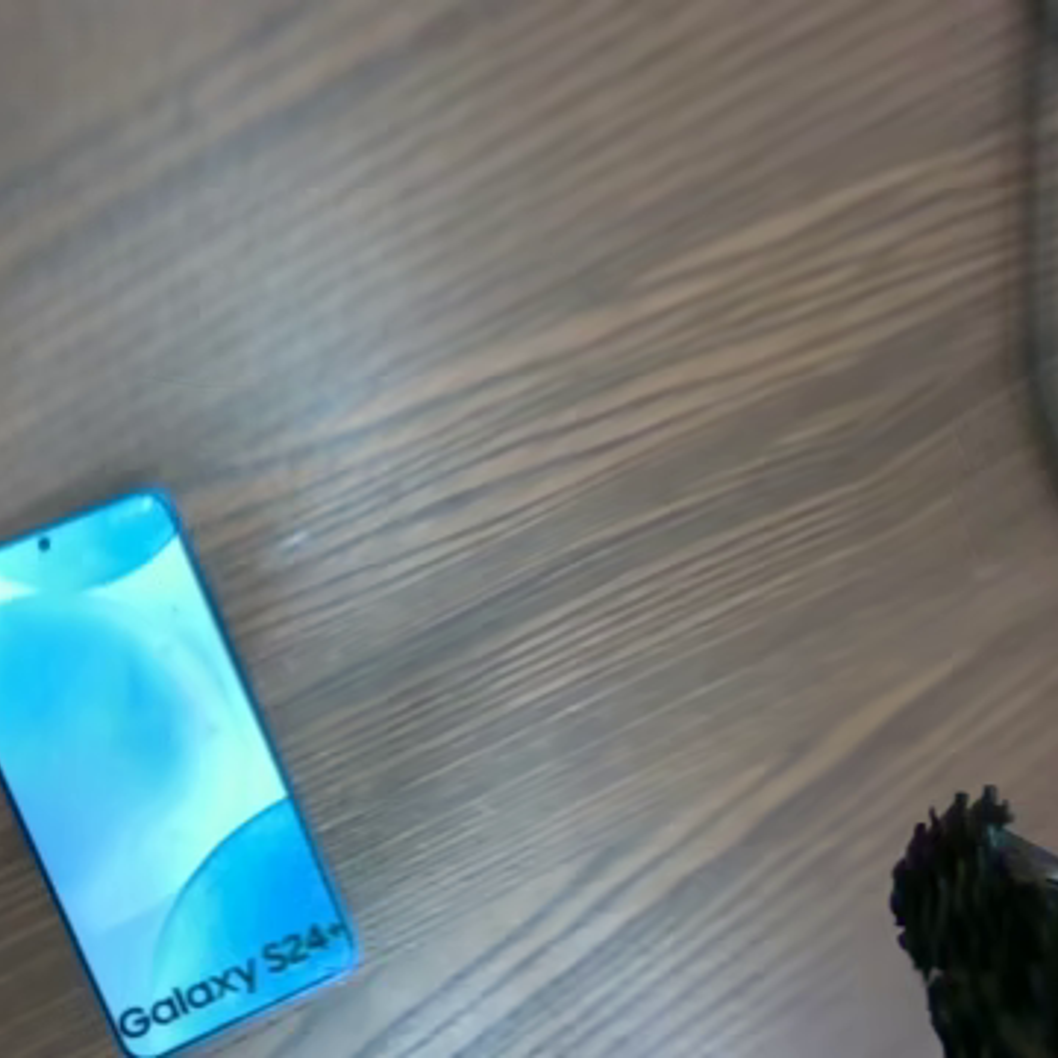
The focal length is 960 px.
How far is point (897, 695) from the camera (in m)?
0.33
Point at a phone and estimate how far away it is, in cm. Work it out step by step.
Position in the image: (77, 621)
Opposite edges: (21, 824), (259, 723)
Apparent size = sqrt((259 - 21)^2 + (824 - 723)^2) = 259 px
Physical size ≈ 7.2 cm
Distance = focal length * physical size / apparent size = 960 * 7.2 / 259 = 26.7 cm
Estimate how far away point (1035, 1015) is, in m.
0.08
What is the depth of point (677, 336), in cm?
31.1
